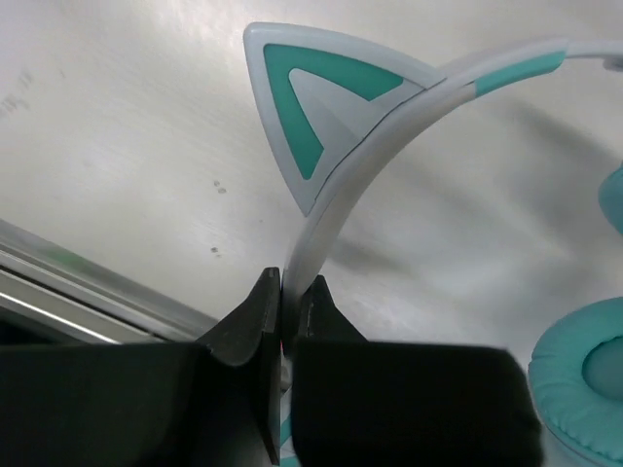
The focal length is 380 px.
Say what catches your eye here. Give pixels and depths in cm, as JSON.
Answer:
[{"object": "headband", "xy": [331, 215], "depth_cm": 11.4}, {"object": "ear cup", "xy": [584, 380], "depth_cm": 16.4}]

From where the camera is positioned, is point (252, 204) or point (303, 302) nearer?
point (303, 302)

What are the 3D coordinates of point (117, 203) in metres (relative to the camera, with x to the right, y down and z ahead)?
(-0.117, -0.020, 0.228)

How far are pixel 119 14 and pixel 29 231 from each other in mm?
139

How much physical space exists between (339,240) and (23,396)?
0.211m

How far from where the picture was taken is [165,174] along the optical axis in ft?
0.734

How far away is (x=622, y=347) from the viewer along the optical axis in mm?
165

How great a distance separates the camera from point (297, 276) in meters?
0.121

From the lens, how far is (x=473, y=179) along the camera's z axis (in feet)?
0.753

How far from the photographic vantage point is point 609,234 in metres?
0.243

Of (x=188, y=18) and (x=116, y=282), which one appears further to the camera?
(x=116, y=282)

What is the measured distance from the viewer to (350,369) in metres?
0.036

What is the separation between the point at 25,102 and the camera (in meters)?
0.209

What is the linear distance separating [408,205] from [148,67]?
167mm

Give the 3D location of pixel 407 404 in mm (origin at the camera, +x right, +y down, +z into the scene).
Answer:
(9, 15, 35)

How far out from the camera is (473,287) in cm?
25.3

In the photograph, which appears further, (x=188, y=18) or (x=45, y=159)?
(x=45, y=159)

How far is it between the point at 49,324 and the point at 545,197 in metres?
0.327
